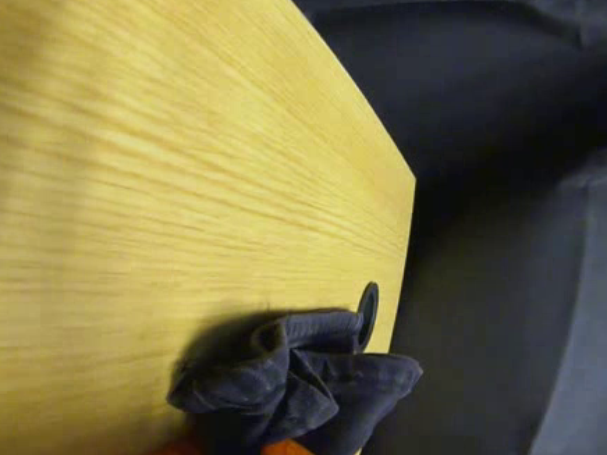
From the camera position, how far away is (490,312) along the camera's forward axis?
1.350ft

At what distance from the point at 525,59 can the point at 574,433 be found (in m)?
0.46

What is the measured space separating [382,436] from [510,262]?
0.24 m

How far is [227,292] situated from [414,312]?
0.33 meters

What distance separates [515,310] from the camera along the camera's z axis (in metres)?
0.40

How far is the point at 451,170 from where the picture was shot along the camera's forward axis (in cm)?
46.4

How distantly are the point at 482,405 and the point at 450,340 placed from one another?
0.280 feet

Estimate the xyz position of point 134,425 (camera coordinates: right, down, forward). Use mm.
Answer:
(-48, 66, 112)

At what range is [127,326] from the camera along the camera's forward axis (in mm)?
108

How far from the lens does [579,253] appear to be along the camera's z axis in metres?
0.39

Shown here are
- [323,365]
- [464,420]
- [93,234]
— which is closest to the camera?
[93,234]

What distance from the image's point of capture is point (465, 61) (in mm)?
468

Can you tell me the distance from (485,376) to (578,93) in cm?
36.4

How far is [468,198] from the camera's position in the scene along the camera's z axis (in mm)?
447

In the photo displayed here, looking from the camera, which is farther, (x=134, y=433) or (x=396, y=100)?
(x=396, y=100)

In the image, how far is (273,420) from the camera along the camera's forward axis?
12.4 centimetres

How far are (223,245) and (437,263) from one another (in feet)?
1.13

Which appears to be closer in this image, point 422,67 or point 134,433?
point 134,433

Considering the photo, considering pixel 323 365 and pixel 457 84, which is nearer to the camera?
pixel 323 365

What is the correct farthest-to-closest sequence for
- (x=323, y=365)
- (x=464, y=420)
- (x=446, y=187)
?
(x=446, y=187), (x=464, y=420), (x=323, y=365)

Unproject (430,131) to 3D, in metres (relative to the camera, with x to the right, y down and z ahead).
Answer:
(0.146, -0.123, 0.481)

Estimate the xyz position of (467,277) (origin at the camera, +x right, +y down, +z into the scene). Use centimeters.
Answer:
(16.7, 5.5, 42.8)

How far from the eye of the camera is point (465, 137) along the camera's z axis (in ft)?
1.53
